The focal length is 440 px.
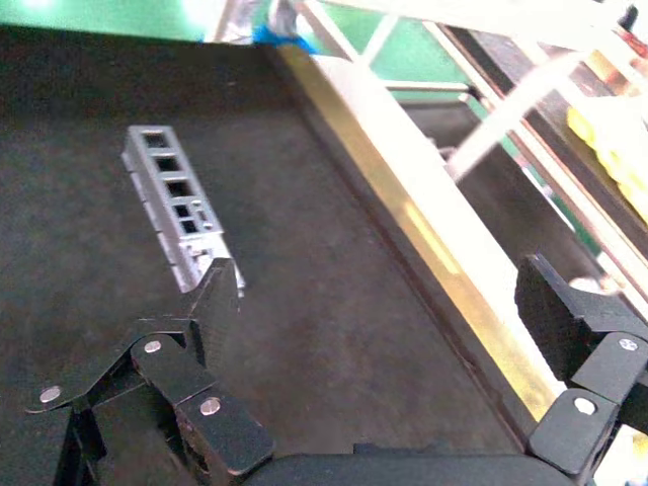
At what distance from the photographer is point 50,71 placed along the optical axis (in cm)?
28.1

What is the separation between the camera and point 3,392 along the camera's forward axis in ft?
0.65

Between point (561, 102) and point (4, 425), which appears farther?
point (561, 102)

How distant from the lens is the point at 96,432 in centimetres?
9.9

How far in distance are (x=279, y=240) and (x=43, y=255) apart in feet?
0.44

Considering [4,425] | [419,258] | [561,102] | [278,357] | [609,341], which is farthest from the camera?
[561,102]

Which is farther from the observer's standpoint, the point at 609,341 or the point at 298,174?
the point at 298,174

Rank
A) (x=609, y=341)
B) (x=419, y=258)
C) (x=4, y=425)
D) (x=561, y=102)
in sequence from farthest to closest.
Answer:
(x=561, y=102)
(x=419, y=258)
(x=4, y=425)
(x=609, y=341)

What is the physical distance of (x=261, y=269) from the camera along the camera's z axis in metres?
0.28

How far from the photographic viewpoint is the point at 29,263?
9.01 inches

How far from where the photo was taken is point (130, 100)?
0.30 meters

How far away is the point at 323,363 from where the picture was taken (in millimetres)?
276

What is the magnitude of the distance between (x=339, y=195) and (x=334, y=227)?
3.2 centimetres

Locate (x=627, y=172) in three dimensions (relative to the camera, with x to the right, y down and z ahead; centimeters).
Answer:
(59.1, -13.8, 82.0)

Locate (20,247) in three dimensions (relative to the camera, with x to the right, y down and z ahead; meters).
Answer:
(-0.153, 0.002, 0.230)

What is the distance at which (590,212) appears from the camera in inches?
33.61

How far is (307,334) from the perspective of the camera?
0.920 ft

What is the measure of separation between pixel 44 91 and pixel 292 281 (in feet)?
0.62

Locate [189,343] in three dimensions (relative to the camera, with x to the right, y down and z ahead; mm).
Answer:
(-36, 27, 120)

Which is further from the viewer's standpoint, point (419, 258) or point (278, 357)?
point (419, 258)

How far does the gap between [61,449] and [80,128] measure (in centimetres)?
24.4

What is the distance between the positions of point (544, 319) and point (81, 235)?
0.762 ft

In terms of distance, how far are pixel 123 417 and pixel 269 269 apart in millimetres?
191
